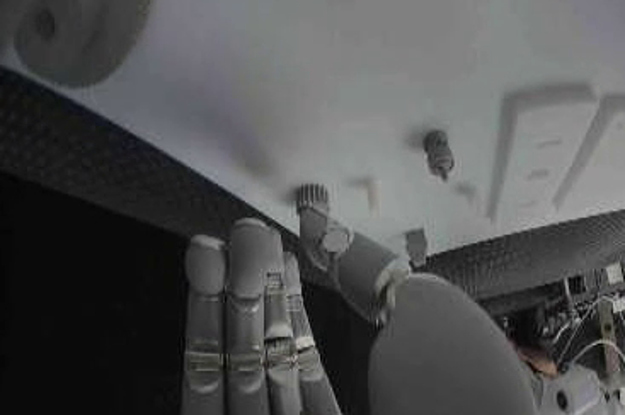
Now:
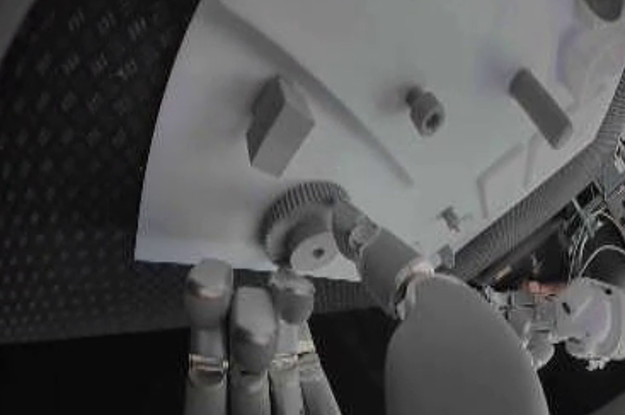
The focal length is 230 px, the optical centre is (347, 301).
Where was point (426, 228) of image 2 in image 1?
[388, 156]
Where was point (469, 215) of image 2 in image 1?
[469, 188]
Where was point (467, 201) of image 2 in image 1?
[474, 148]
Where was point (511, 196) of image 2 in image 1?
[535, 204]
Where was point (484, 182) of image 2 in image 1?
[517, 113]
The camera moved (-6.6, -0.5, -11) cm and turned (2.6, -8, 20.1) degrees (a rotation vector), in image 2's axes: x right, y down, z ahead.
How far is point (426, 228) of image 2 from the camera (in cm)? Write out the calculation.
Match in image 1: (388, 156)
Lens distortion: too large to triangulate
Depth by eye ≈ 22.5 cm
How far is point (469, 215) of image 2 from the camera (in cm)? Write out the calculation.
Match in image 1: (469, 188)
Lens distortion: too large to triangulate
Depth by eye ≈ 24.3 cm
